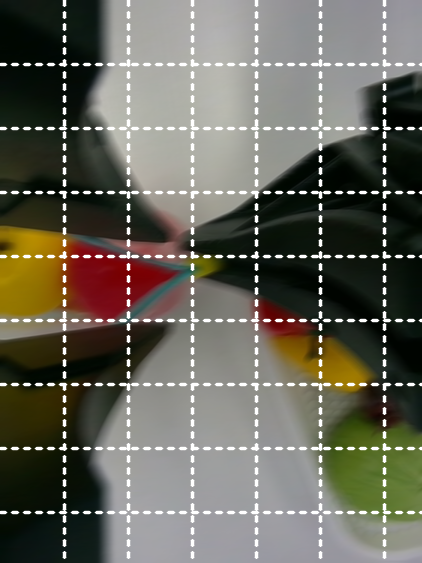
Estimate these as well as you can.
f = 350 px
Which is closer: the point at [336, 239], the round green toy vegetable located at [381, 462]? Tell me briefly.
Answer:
Closer: the point at [336, 239]
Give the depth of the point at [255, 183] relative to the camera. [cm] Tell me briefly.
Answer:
Maybe 31.2 cm.
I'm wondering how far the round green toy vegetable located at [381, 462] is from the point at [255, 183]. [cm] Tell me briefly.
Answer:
roughly 26.9 cm
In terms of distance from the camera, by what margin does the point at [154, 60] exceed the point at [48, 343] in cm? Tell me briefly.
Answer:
About 18.9 cm further away.
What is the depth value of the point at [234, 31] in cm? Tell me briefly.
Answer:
That's 28.5 cm.
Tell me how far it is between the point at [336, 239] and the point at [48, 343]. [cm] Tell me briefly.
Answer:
approx 8.0 cm
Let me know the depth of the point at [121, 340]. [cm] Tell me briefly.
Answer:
The point at [121, 340] sits about 9.8 cm away.
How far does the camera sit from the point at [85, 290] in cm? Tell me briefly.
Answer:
I'd say 21.1 cm.
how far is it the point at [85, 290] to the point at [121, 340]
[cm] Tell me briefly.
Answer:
Estimated: 12.5 cm.
